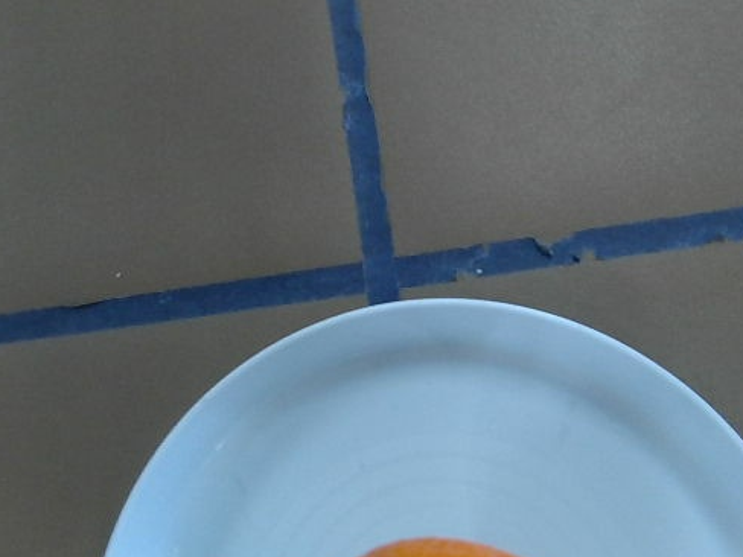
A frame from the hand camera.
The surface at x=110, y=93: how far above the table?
Its height is 0.0 inches.
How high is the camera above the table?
It's 8.5 inches up.
